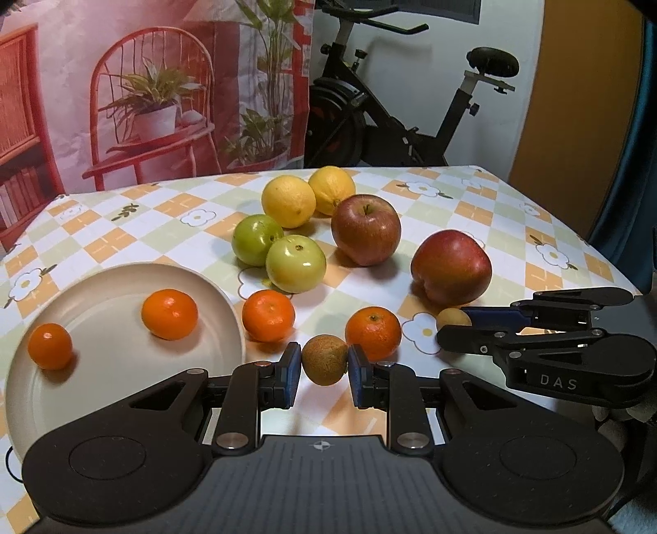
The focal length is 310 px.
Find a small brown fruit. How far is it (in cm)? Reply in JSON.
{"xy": [325, 359], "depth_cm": 14.7}
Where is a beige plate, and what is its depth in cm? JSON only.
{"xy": [102, 369], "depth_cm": 17.5}
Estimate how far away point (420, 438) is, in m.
0.061
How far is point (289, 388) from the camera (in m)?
0.109
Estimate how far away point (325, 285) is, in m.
0.268
